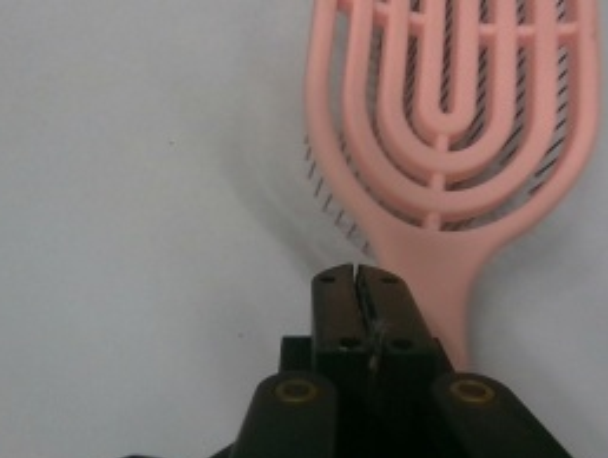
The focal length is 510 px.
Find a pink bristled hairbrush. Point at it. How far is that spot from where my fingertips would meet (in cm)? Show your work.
Where the fingertips would meet: at (343, 312), depth ≈ 11.2 cm
Pink bristled hairbrush: at (451, 93), depth ≈ 13.2 cm
Ahead = object depth - fingertip depth = 13.2 - 11.2 = 2.0 cm
Right of the fingertips ≈ 2.9 cm
Down from the fingertips ≈ -5.5 cm
Straight-line distance = √(ahead² + right² + down²) = √(2.0² + 2.9² + (-5.5)²) = 6.5 cm
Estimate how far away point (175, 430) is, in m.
0.136
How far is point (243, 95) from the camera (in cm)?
16.3
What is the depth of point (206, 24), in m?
0.170
